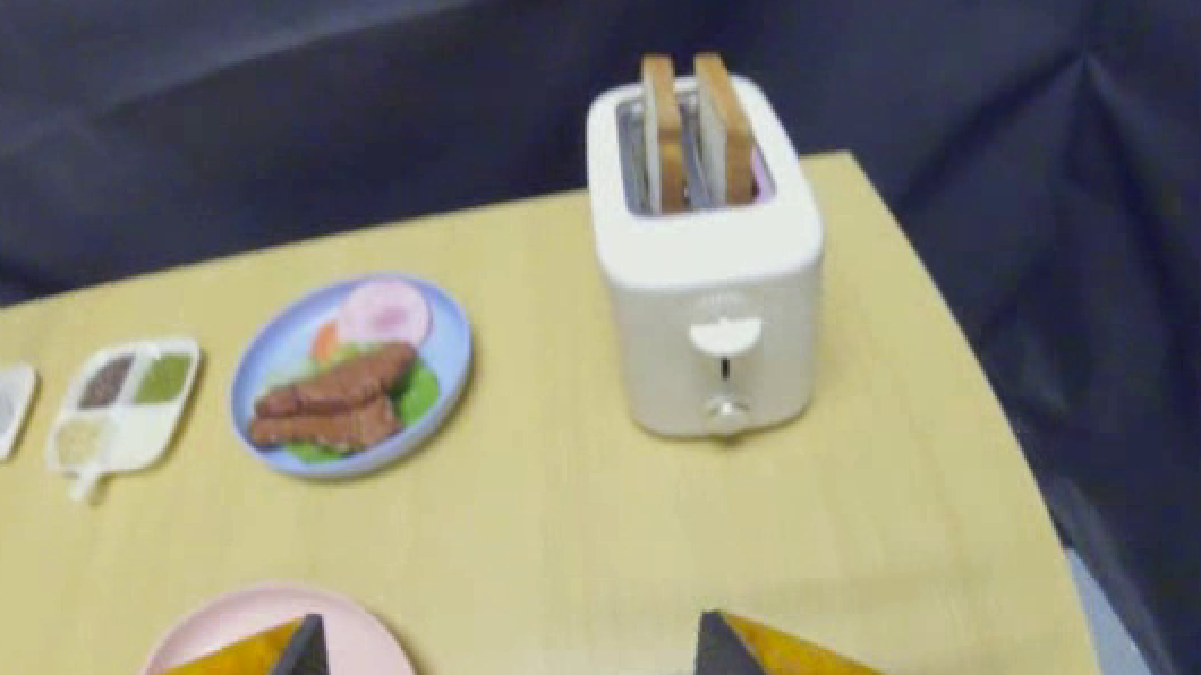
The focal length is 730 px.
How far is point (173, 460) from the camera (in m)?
0.54
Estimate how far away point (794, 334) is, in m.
0.39
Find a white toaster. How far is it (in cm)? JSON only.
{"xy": [705, 263], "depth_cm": 36.6}
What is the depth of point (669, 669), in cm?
35.4
